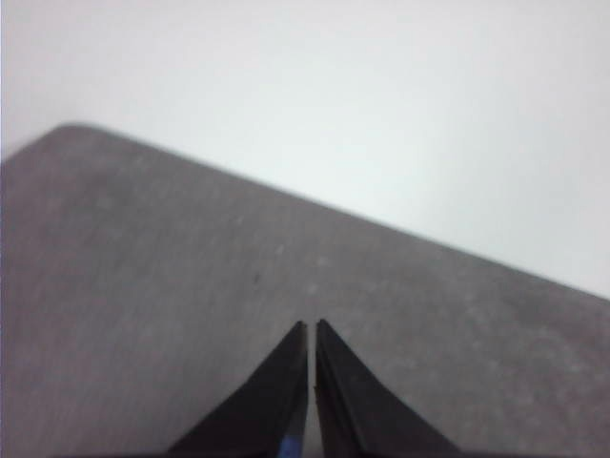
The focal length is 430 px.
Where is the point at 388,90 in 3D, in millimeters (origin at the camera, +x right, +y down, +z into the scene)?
(123, -226, 703)

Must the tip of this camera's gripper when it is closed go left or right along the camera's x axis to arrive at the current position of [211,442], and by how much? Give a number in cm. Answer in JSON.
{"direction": "left", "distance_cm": 1.7}

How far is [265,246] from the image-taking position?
618mm

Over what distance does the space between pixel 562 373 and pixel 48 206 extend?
725 mm

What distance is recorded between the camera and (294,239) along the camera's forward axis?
667 millimetres

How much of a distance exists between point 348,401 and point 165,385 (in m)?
0.340

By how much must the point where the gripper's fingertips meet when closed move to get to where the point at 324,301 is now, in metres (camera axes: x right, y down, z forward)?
(0.015, 0.064, 0.438)

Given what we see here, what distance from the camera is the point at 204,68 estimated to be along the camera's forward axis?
679 mm

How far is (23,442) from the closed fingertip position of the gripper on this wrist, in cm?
28.9

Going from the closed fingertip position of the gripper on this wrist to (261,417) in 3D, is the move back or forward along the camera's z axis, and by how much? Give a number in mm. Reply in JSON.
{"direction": "back", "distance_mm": 48}

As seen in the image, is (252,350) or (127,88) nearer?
(252,350)

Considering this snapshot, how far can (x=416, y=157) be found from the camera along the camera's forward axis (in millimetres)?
767

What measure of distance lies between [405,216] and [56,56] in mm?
638

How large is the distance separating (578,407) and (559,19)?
1.836 feet

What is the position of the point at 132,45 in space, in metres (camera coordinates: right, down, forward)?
(-0.271, -0.279, 0.658)

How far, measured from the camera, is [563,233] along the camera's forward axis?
0.855 meters

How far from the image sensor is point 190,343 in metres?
0.422

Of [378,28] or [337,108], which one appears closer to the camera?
[378,28]

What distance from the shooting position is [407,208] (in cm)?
82.1

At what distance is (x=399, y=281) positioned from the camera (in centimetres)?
68.0

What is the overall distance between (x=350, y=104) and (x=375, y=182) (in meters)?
0.152

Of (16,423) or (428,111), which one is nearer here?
(16,423)

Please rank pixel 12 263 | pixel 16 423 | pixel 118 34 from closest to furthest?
pixel 16 423 < pixel 12 263 < pixel 118 34

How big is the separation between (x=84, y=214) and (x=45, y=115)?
11.44 inches

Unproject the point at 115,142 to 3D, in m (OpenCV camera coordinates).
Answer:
(-0.320, -0.142, 0.709)

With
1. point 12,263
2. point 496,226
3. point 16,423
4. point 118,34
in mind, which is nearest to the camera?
point 16,423

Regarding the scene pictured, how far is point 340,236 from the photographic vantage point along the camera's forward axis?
28.89 inches
